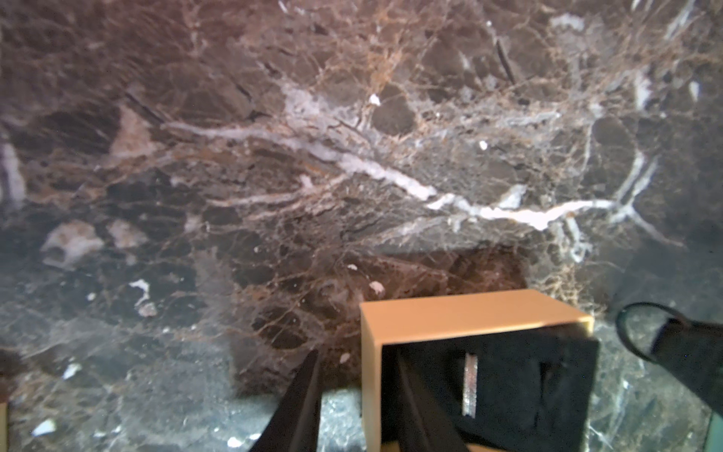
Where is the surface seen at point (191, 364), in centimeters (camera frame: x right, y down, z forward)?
(-5.8, 4.8, 9.0)

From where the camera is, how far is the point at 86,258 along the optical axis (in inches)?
3.18

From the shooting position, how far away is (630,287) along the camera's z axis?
123 mm

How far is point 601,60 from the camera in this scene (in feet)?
0.35

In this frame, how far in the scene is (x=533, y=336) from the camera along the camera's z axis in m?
0.08

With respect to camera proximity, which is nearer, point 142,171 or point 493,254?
point 142,171

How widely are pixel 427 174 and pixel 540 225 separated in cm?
5.7

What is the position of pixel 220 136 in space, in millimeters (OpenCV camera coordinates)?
(-44, -26, 84)

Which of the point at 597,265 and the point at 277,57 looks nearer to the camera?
the point at 277,57

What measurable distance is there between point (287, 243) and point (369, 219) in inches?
1.23

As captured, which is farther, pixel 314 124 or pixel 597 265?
pixel 597 265

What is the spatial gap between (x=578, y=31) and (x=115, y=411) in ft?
0.72

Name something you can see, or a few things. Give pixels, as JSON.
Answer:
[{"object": "sparkling silver ring", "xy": [469, 385]}]

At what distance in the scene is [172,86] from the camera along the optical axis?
0.08m

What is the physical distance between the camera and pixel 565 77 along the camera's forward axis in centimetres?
10.4

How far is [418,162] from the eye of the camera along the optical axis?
97mm

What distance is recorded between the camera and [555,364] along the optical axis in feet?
0.27

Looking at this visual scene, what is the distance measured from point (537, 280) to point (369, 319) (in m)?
0.08
